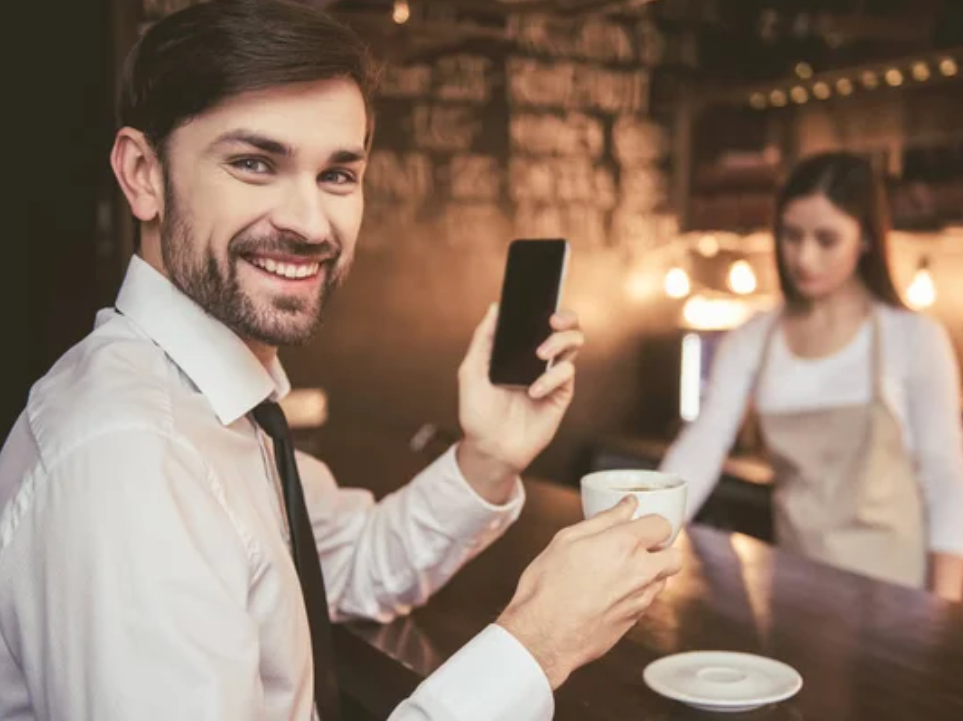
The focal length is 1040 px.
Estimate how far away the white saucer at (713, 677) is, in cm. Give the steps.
Endpoints: (643, 680), (802, 680)
True span ≈ 19.5 cm
Apparent span = 802 - 643 = 159 px
Depth = focal length · true span / apparent span = 1040 · 19.5 / 159 = 127.5 cm
